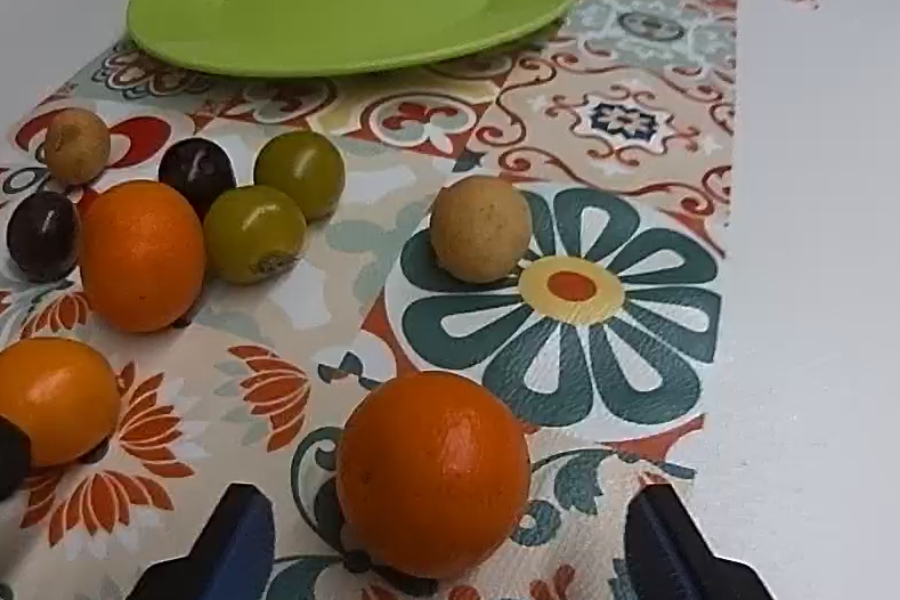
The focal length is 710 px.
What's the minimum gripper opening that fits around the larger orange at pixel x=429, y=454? Approx. 36 mm
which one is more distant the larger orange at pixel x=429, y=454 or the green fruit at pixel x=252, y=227 The green fruit
